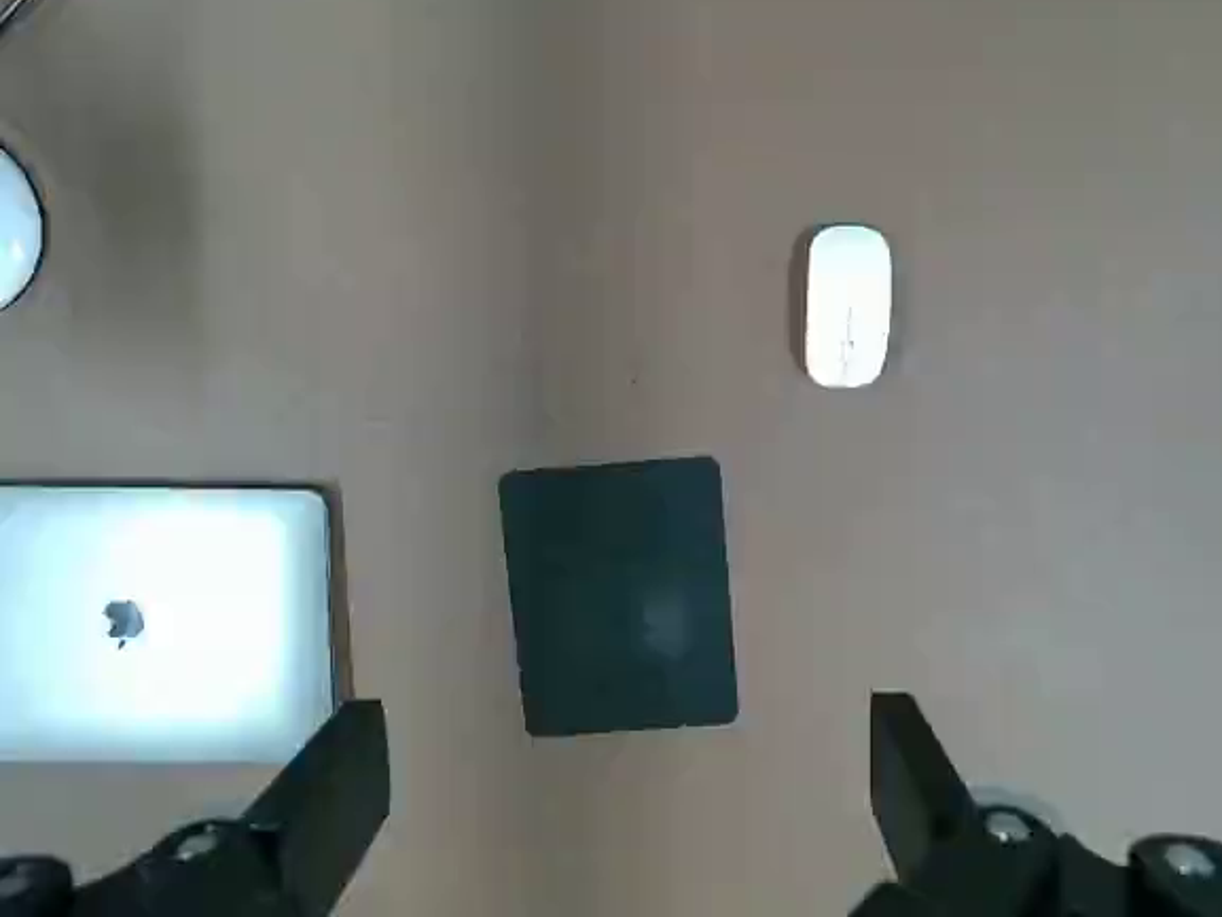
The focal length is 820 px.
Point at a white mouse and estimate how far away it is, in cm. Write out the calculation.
Location: (850, 280)
Edge pixels: (849, 225), (849, 386)
Span in pixels = 386 − 225 = 161 px
Physical span ≈ 11.3 cm
Depth = focal length × physical span ÷ span in pixels = 820 × 11.3 ÷ 161 = 57.6 cm
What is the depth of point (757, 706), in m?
0.626
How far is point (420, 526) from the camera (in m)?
0.612
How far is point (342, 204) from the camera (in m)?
0.585
